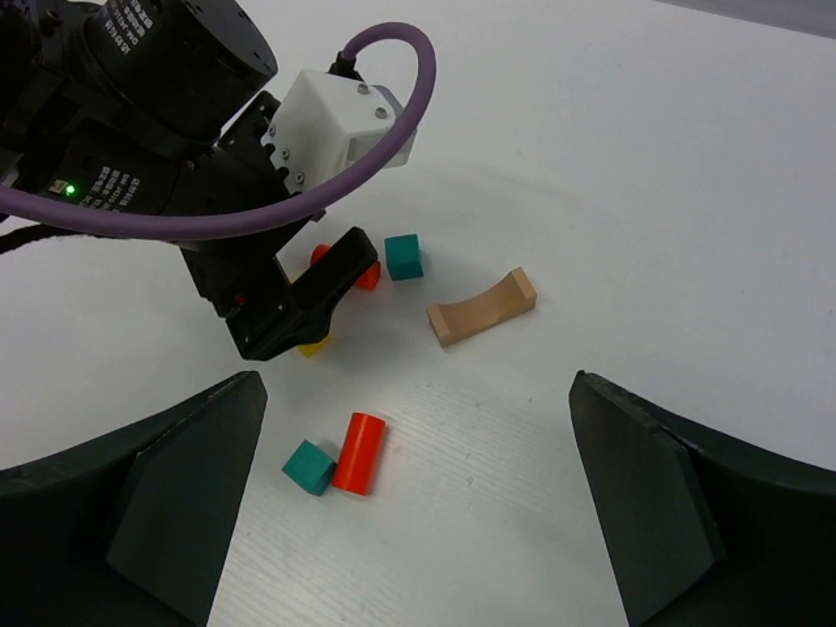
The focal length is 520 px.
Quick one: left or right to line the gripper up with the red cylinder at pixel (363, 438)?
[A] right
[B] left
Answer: B
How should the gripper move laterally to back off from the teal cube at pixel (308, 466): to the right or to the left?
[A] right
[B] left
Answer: A
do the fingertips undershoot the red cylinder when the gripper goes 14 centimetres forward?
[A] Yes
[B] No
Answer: B
